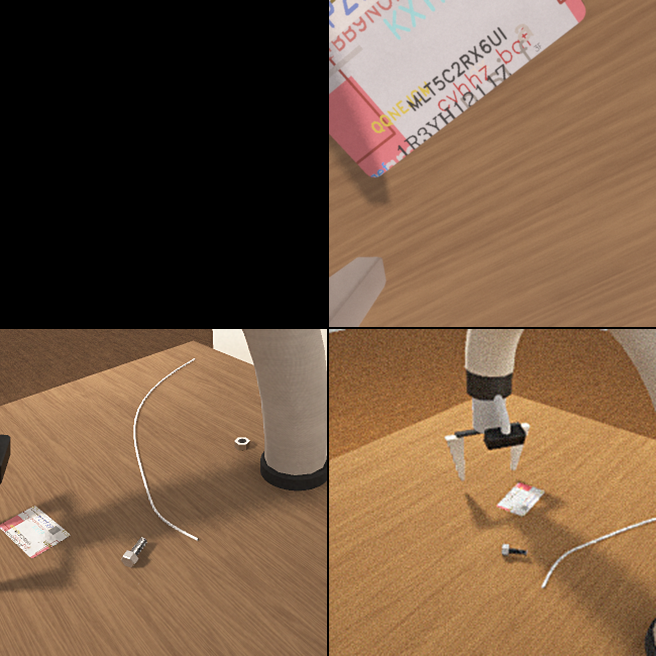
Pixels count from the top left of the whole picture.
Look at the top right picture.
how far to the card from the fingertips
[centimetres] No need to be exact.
7 centimetres.
